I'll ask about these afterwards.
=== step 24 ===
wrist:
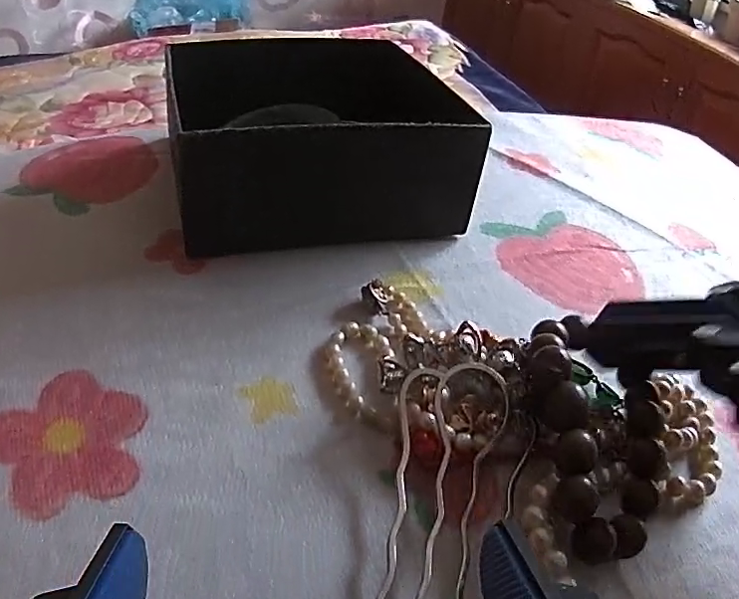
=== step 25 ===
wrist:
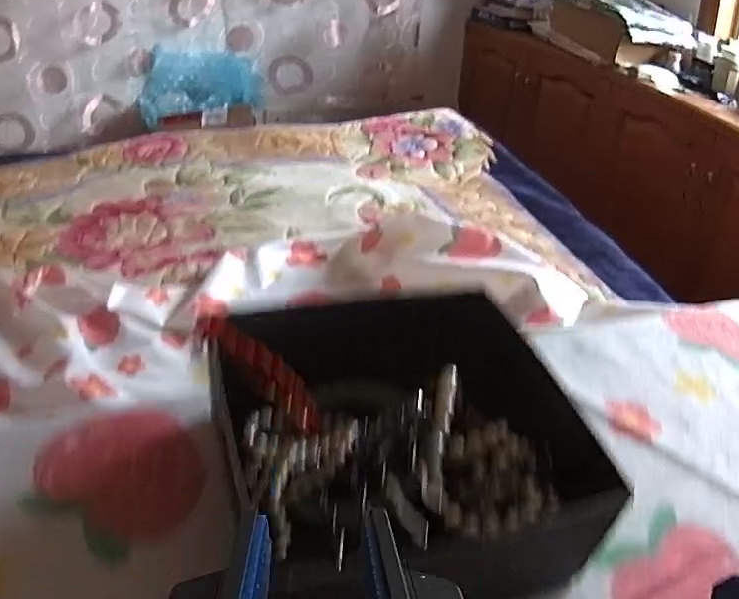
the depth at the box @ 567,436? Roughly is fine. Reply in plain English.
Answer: The depth of the box @ 567,436 is 22 centimeters.
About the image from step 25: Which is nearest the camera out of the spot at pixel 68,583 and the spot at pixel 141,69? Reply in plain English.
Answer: In the comparison between the spot at pixel 68,583 and the spot at pixel 141,69, the closer to the camera is the spot at pixel 68,583.
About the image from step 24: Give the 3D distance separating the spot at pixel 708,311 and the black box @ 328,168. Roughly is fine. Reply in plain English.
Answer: Measured point to point, the spot at pixel 708,311 and the black box @ 328,168 are 15 centimeters apart.
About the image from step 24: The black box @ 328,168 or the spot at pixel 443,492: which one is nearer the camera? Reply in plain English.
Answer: Between the black box @ 328,168 and the spot at pixel 443,492, the one that comes first in depth is the spot at pixel 443,492.
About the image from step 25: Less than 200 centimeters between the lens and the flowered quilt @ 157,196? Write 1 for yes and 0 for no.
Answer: 1
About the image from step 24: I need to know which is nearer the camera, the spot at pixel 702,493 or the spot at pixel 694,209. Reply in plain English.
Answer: The nearer to the camera, of the spot at pixel 702,493 and the spot at pixel 694,209, is the spot at pixel 702,493.
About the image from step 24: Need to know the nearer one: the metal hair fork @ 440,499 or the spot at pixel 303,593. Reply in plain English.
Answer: Depth-wise, of the metal hair fork @ 440,499 and the spot at pixel 303,593, the nearer is the spot at pixel 303,593.
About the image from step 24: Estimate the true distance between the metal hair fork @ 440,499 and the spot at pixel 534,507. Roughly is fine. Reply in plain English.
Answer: Measured in 3D, the distance from the metal hair fork @ 440,499 to the spot at pixel 534,507 is 3 centimeters.
